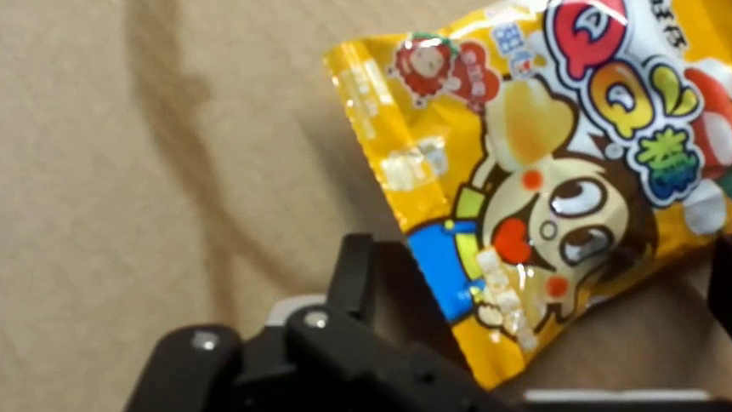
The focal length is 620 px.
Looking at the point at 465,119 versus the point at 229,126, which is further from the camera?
the point at 229,126

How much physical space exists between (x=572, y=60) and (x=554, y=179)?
0.03 m

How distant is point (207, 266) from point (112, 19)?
7.2 cm

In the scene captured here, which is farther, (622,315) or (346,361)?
(622,315)

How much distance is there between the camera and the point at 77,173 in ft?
0.56

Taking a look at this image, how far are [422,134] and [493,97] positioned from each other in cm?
2.0

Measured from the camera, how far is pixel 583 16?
149 millimetres

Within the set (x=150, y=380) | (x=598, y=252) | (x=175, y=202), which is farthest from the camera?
(x=175, y=202)

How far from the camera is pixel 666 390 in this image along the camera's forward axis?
157 mm

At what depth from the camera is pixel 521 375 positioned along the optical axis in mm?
160

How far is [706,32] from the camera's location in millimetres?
152

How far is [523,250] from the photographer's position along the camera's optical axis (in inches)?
5.74

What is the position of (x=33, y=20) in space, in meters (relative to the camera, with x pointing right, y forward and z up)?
(-0.087, 0.175, 0.049)

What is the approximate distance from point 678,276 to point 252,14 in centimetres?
13.5

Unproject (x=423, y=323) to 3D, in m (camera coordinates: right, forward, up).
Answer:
(0.015, 0.162, -0.030)

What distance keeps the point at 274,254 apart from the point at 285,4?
68mm

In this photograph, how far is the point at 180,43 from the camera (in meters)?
0.17

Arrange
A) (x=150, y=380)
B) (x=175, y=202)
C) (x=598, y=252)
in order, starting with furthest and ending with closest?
(x=175, y=202), (x=598, y=252), (x=150, y=380)

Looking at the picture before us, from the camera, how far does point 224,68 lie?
17.2 cm

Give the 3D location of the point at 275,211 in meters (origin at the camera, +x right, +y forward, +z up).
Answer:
(-0.023, 0.166, -0.001)

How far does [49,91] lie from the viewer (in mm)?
173

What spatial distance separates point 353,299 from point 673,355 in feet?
0.30

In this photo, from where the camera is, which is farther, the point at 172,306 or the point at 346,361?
the point at 172,306
